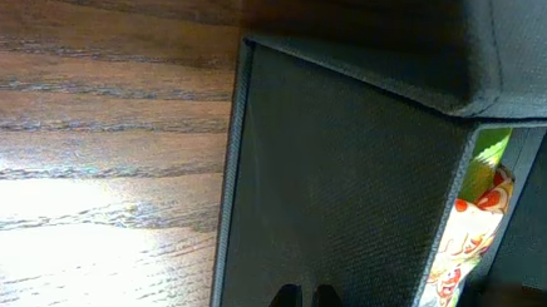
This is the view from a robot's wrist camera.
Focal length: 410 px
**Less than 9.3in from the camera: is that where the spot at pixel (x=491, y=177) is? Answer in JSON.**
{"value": true}

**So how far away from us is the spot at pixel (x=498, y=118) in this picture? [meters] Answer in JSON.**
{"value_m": 0.064}

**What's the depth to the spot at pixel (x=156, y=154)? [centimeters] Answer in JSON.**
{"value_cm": 12.6}

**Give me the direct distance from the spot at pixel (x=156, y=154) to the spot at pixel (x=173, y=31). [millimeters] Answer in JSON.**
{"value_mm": 37}

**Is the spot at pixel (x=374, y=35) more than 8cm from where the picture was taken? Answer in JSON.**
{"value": true}

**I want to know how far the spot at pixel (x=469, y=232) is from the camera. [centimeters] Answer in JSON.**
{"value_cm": 16.1}

